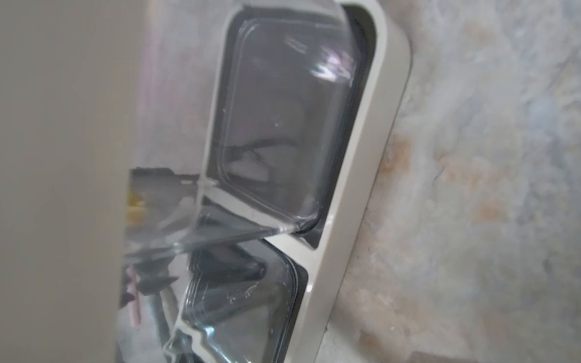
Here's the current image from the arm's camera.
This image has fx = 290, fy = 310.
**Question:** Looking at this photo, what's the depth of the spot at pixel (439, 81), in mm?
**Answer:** Somewhere near 91 mm.

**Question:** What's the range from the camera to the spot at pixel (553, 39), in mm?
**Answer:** Roughly 70 mm from the viewpoint.

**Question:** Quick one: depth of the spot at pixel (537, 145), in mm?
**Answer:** Roughly 69 mm from the viewpoint.

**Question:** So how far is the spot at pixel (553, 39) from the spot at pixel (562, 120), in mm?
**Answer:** About 19 mm, straight-line.

